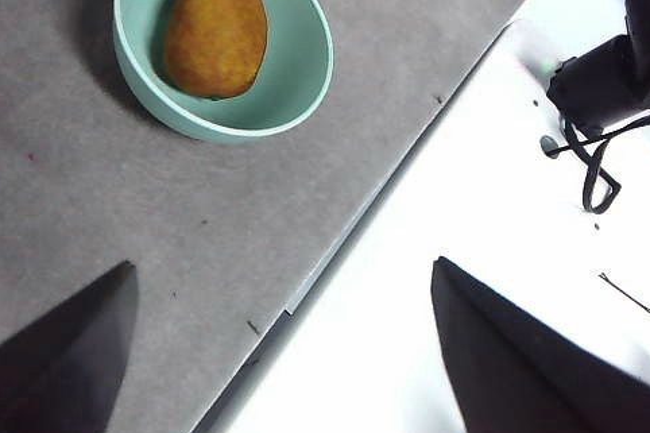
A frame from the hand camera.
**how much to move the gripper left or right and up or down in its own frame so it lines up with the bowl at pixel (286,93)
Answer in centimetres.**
0.1 cm left; 3.1 cm down.

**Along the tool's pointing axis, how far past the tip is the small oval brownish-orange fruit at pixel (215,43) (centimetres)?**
~21.0 cm.

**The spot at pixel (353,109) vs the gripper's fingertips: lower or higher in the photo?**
Higher.

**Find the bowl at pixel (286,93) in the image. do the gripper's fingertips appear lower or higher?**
Lower.

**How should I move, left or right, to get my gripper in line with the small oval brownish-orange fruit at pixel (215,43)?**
Left.

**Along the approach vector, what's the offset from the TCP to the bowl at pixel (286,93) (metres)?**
~0.224 m.

